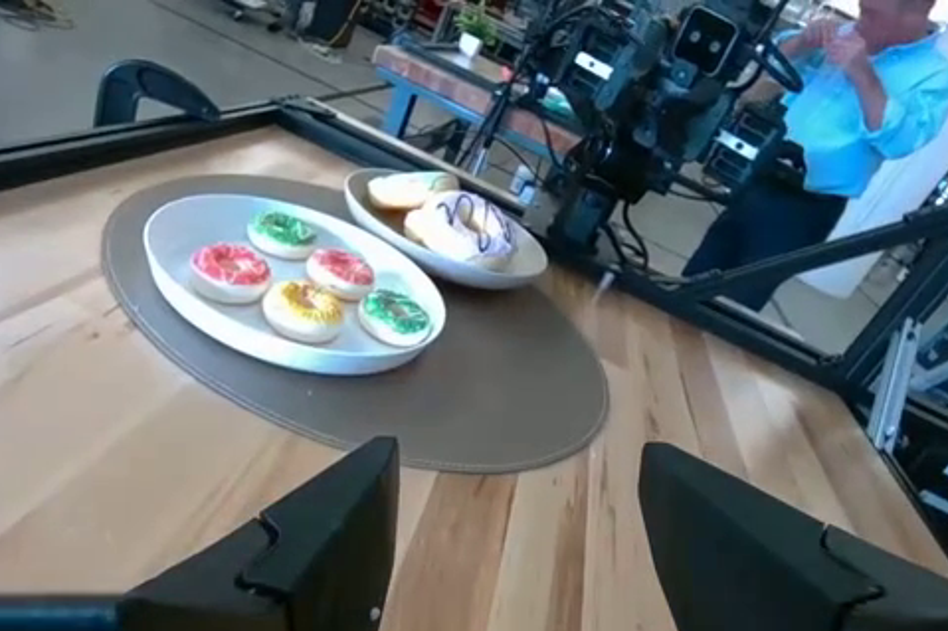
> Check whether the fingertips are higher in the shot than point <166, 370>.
no
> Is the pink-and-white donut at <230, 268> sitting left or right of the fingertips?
left
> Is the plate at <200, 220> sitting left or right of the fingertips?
left
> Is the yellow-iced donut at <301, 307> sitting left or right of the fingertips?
left
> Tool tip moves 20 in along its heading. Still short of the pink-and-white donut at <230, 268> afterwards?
no
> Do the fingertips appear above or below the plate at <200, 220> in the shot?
below
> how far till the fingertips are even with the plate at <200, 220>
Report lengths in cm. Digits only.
35.8
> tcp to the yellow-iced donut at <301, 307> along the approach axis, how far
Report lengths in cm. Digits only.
29.2
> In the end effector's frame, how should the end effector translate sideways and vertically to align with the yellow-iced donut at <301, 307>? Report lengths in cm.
left 12.0 and down 4.9
